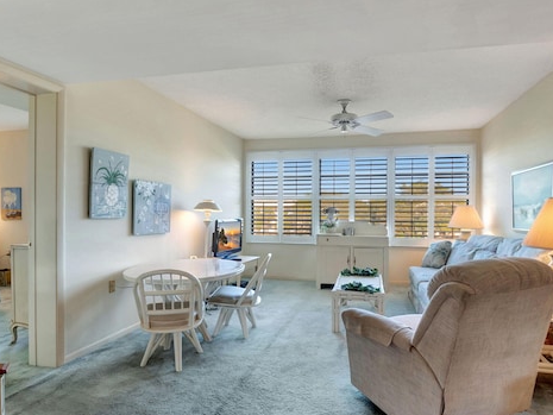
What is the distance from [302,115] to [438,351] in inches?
150

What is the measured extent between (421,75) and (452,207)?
296cm

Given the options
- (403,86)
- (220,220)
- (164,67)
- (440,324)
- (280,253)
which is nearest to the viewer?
(440,324)

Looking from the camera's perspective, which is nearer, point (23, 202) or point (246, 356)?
point (246, 356)

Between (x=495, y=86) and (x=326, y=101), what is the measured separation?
186 centimetres

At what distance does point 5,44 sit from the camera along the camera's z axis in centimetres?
217

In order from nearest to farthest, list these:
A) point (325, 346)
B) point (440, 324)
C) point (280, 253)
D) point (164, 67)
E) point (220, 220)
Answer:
point (440, 324) < point (164, 67) < point (325, 346) < point (220, 220) < point (280, 253)

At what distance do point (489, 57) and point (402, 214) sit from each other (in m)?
3.20

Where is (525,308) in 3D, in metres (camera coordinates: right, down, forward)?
(1.22, 0.50, 1.56)

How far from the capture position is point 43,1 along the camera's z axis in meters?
1.69

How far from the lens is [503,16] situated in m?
1.63

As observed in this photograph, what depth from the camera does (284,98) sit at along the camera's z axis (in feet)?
13.3

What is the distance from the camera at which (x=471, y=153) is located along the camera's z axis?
5354 millimetres

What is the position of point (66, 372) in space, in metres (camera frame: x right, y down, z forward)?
(-1.58, 1.25, 2.65)

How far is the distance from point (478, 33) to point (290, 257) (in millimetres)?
4850

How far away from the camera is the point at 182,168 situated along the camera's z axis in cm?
443

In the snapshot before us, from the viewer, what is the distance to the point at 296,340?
3156 millimetres

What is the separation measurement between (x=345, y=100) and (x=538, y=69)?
1908 millimetres

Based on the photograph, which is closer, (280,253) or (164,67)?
(164,67)

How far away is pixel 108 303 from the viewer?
327cm

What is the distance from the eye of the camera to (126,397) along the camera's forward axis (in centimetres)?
227

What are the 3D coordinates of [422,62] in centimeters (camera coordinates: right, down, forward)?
(133, -131, 297)

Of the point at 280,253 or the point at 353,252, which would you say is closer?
the point at 353,252
